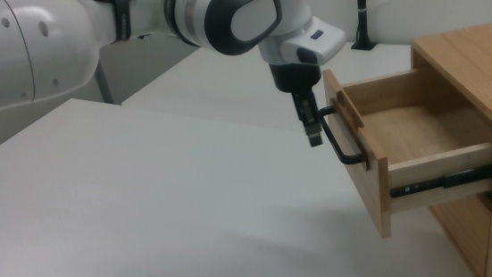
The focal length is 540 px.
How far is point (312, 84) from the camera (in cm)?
81.3
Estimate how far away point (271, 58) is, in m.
0.778
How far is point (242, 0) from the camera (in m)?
0.663
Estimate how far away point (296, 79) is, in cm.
80.0
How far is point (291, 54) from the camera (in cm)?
75.8
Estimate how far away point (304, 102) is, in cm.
82.5
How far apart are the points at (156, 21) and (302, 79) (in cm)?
22.1
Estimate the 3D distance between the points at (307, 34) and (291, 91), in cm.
9.7
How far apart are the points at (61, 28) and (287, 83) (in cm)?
35.0
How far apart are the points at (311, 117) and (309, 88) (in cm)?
4.4
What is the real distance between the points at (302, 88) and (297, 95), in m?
0.013
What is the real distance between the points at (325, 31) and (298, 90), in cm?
10.0
